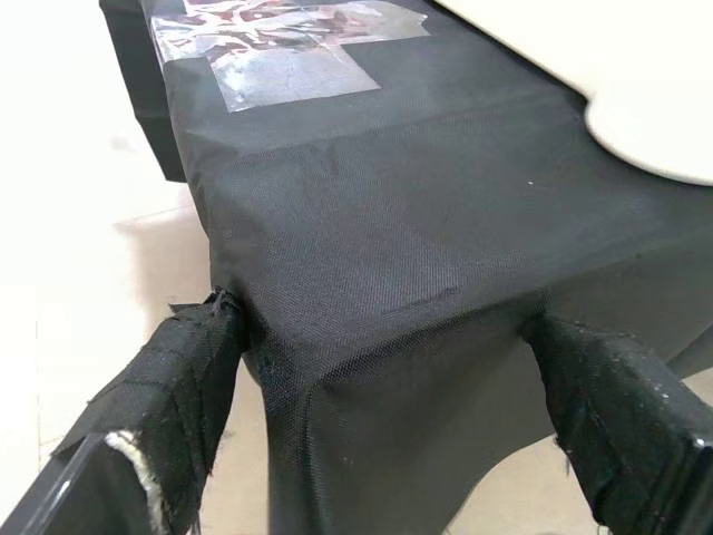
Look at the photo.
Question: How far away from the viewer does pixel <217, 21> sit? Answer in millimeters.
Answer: 207 mm.

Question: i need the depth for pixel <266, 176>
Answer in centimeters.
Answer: 12.2 cm.

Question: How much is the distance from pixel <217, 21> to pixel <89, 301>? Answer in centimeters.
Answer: 83.7 cm.

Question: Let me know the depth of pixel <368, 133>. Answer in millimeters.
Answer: 137 mm.

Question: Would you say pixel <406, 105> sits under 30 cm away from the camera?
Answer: Yes.

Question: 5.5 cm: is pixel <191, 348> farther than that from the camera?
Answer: Yes.

